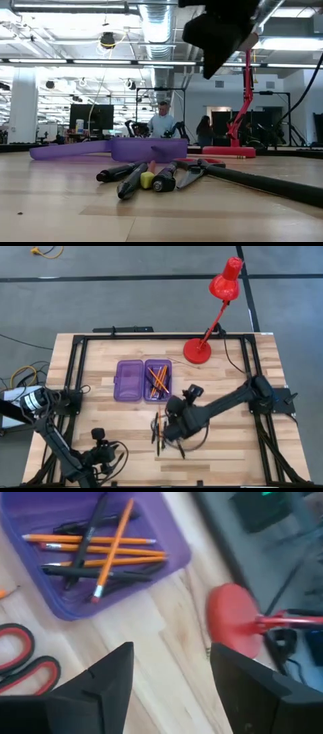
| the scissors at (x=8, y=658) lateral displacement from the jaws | Left by 138 mm. |
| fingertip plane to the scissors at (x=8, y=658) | 71 mm. |
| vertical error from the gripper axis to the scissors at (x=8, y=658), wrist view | Down by 50 mm. |
